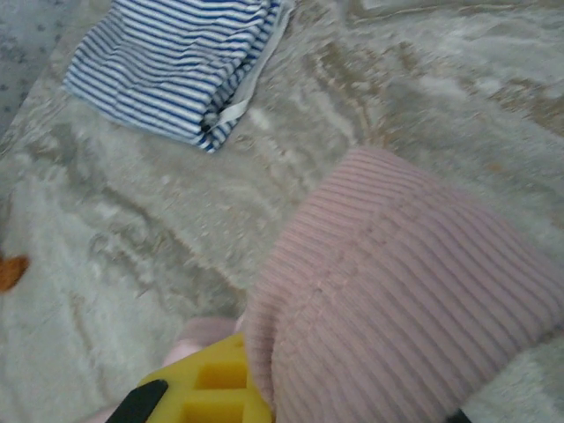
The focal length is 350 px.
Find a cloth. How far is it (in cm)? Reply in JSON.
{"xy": [398, 294], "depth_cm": 5.3}
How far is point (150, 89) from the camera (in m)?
0.35
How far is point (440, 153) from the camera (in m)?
0.24
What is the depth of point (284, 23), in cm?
34.3
